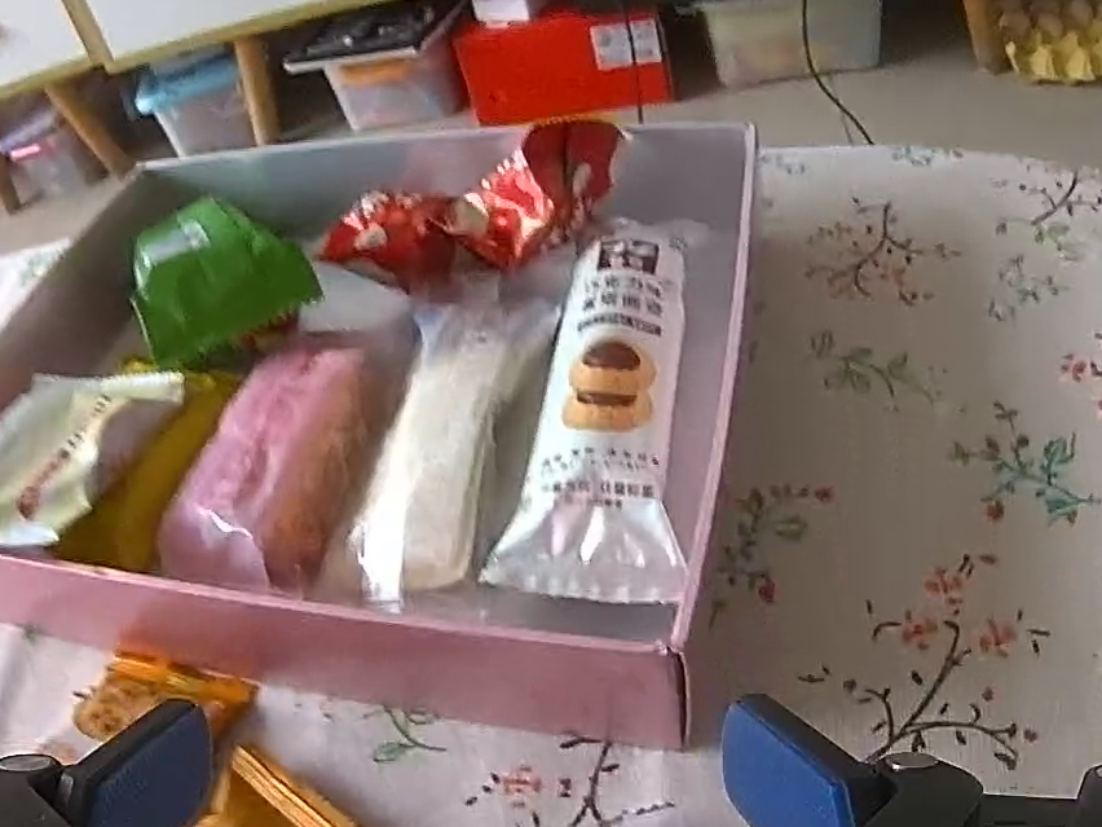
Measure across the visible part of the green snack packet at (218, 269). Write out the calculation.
Real size: about 5.0 cm
Edges: (136, 312), (281, 238)
Size in the image = sqrt((281 - 136)^2 + (312 - 238)^2) = 163 px
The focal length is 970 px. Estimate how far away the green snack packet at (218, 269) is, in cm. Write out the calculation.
Distance from the camera = focal length * real size / size in the image = 970 * 5.0 / 163 = 29.8 cm
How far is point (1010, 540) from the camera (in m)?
0.216
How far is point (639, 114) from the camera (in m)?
0.921
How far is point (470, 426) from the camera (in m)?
0.253
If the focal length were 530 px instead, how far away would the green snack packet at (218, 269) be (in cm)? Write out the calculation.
Distance from the camera = focal length * real size / size in the image = 530 * 5.0 / 163 = 16.3 cm
